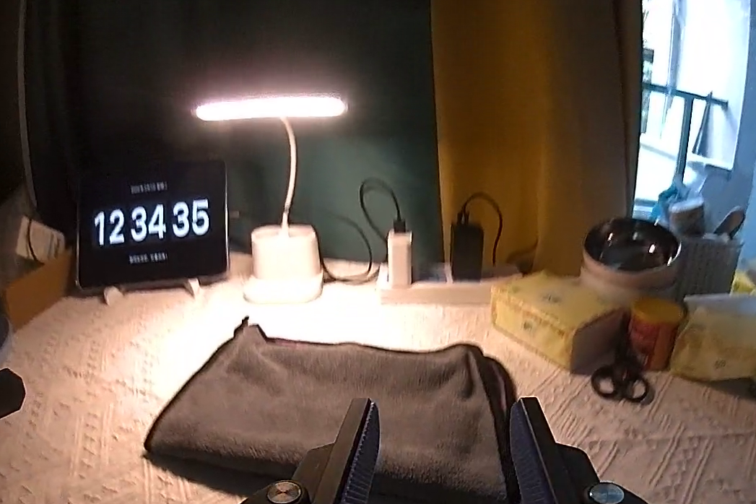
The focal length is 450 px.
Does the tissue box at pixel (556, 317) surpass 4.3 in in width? yes
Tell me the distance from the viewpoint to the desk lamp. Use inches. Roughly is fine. 22 in
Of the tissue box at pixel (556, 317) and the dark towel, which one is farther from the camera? the tissue box
